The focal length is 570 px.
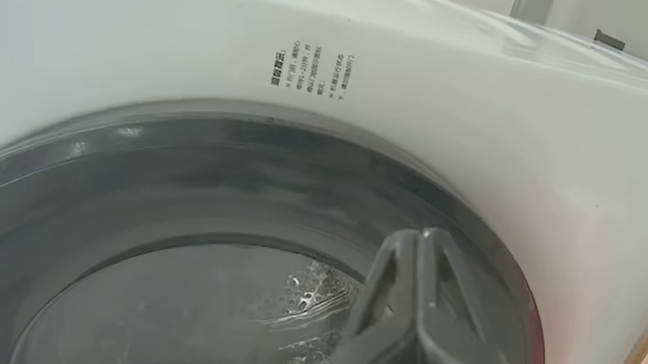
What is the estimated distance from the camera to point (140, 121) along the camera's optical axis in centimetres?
33.4

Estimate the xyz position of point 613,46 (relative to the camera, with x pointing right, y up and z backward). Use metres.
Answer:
(0.420, 0.201, -0.789)

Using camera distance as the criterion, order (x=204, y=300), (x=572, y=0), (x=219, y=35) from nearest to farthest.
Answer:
(x=219, y=35) → (x=204, y=300) → (x=572, y=0)

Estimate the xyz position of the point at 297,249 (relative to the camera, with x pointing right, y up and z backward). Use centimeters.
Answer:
(-1.8, -4.7, -39.5)

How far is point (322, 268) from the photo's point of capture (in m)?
0.446

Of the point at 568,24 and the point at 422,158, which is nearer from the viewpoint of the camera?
the point at 422,158

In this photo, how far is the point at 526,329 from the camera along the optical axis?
417mm

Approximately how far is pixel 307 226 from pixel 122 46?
0.480 ft

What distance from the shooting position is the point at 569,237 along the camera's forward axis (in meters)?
0.415

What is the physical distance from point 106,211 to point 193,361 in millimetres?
186

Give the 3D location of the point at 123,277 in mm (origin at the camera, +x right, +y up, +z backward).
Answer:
(-140, -69, -435)

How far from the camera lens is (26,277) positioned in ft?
1.248

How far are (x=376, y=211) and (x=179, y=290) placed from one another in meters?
0.175

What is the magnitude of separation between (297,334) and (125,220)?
18.7 centimetres

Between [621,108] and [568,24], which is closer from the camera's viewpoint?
[621,108]

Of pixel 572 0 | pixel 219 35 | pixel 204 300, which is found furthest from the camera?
pixel 572 0

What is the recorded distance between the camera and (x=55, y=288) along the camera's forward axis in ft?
1.285

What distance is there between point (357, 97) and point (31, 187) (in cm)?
18.8

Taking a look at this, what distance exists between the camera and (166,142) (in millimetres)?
335

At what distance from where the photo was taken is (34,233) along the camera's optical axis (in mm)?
363

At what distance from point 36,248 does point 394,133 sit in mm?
224

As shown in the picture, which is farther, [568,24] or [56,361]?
[568,24]

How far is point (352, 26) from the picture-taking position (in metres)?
0.354
